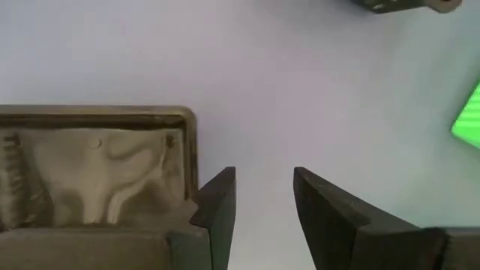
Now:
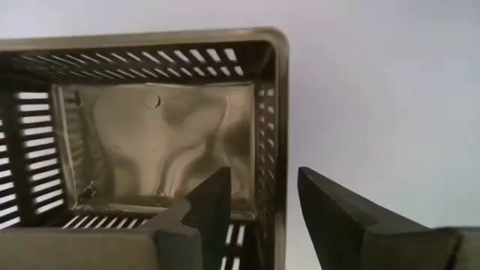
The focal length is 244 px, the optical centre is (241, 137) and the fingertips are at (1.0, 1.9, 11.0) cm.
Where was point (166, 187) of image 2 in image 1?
[108, 217]
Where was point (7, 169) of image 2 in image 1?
out of view
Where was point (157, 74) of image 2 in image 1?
[97, 123]
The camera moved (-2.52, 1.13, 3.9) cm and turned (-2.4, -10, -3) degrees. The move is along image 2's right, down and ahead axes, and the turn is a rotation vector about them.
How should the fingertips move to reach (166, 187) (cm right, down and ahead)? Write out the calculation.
Same point in image 1: (108, 217)
Lens distortion: small, but the point shifts too little to triangulate reliably
Depth by eye ≈ 16.3 cm
Right of the camera = (x - centre x) · depth / focal length = (166 - 241) · 16.3 / 244 = -5.0 cm
Down from the camera = (y - centre y) · depth / focal length = (187 - 137) · 16.3 / 244 = 3.3 cm
From the fingertips = (right, down, depth) - fingertips = (-5.0, 3.3, 16.3) - (1.0, 1.9, 11.0) = (-6.0, 1.4, 5.3) cm
Between the fingers? no
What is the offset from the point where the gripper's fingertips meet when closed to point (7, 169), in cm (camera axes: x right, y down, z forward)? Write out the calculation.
Same point in image 1: out of view, so can't triangulate
Depth by eye ≈ 13.5 cm
Right of the camera ≈ -13.2 cm
Down from the camera ≈ 1.8 cm
From the fingertips = (right, down, depth) - fingertips = (-13.2, 1.8, 13.5) - (1.0, 1.9, 11.0) = (-14.2, -0.1, 2.5) cm
Between the fingers? no
